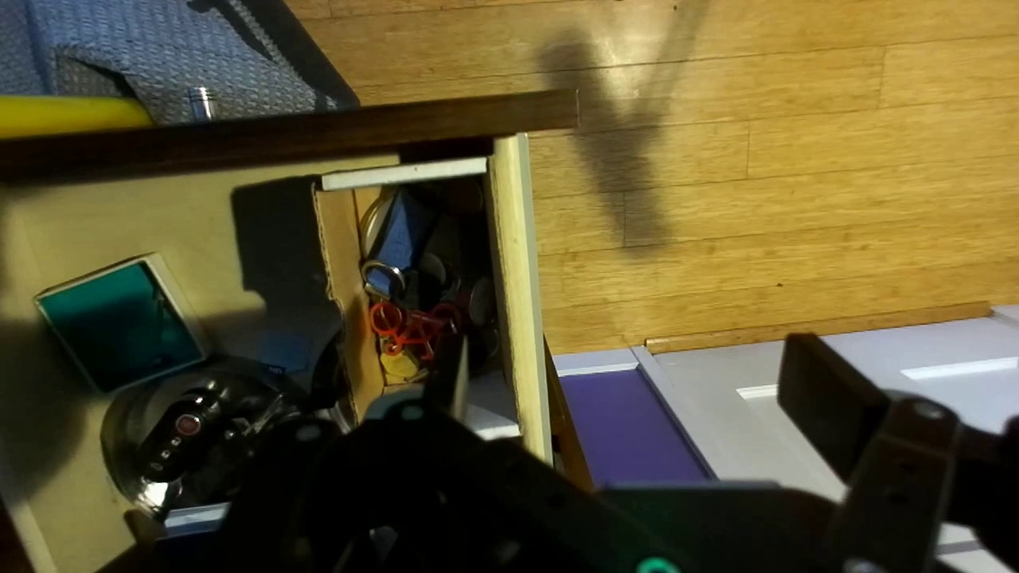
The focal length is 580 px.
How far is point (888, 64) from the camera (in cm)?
133.9
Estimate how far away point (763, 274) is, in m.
1.48
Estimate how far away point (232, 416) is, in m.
0.38
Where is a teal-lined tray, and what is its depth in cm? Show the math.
Pixel: (122, 327)
Edge pixels: (65, 348), (179, 305)
Span in the image = √((179 - 65)² + (348 - 305)²) = 122 px
Physical span ≈ 7.4 cm
Distance = focal length × physical span / span in the image = 580 × 7.4 / 122 = 35.2 cm
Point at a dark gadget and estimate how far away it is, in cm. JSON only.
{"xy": [176, 440], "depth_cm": 37.5}
